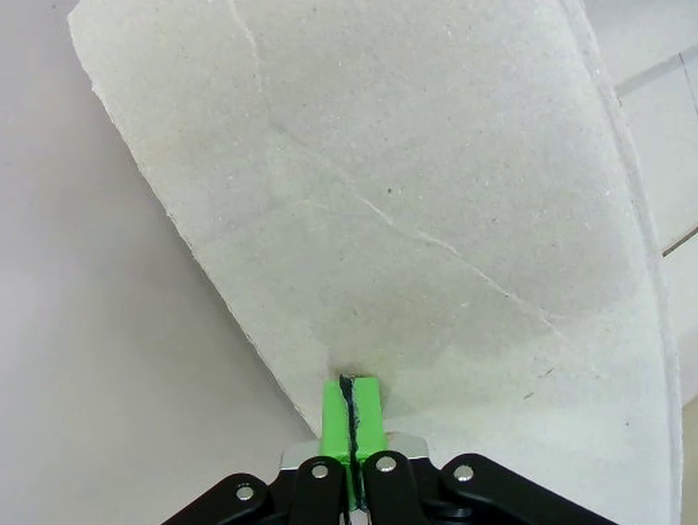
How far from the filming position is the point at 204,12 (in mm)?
114

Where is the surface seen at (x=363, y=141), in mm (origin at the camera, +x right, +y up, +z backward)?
(4, 30, -119)

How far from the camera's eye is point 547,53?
0.092 metres

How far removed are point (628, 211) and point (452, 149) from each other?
46 mm

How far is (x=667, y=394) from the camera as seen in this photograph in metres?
0.127

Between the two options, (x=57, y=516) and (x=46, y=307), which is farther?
(x=57, y=516)

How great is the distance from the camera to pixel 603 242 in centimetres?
10.9

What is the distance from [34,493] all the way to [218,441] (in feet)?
0.439

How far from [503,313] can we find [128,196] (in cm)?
15.0

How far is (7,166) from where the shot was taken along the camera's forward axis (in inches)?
6.83

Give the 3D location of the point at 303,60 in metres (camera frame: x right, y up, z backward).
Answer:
(-0.011, 0.050, -0.112)

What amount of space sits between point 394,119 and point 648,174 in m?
0.172

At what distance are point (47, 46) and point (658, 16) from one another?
0.282 meters

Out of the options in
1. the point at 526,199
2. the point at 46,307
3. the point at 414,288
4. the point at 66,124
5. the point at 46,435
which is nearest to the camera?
the point at 526,199

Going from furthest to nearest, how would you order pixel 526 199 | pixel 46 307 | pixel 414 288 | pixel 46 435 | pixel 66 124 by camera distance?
1. pixel 46 435
2. pixel 46 307
3. pixel 66 124
4. pixel 414 288
5. pixel 526 199

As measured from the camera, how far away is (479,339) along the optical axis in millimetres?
137

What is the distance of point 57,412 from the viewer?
21.3cm

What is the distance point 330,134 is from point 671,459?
161mm

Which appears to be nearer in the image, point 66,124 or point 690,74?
point 66,124

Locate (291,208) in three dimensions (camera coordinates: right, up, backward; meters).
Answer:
(-0.016, 0.015, -0.138)

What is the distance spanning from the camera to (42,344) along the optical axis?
7.91 inches

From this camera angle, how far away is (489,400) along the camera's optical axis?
146 millimetres
